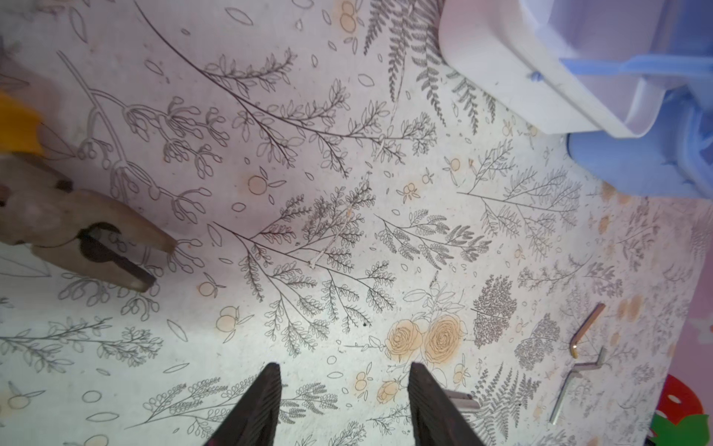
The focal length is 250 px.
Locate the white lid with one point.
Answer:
(521,65)

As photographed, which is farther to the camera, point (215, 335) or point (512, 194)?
point (512, 194)

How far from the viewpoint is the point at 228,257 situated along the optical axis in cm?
12.7

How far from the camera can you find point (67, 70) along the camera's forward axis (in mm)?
94

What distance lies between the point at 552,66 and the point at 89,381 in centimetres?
25.7

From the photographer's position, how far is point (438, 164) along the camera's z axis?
0.562 ft

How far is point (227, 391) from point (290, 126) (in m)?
0.138

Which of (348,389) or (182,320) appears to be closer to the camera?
(182,320)

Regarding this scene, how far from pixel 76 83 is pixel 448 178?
0.639 ft

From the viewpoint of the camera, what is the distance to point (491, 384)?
0.777 feet

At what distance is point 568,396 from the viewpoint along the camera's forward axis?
0.307 meters

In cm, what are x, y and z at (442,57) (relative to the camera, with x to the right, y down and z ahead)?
(6.2, -10.5, 16.0)

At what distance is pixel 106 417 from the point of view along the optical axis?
4.56 inches

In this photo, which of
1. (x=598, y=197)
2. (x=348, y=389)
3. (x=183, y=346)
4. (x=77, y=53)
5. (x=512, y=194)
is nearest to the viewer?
(x=77, y=53)

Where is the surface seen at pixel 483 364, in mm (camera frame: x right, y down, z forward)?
(126, 112, 227)

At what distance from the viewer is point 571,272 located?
0.867 feet

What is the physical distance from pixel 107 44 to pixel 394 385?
9.30 inches

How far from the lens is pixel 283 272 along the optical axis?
13.9 cm
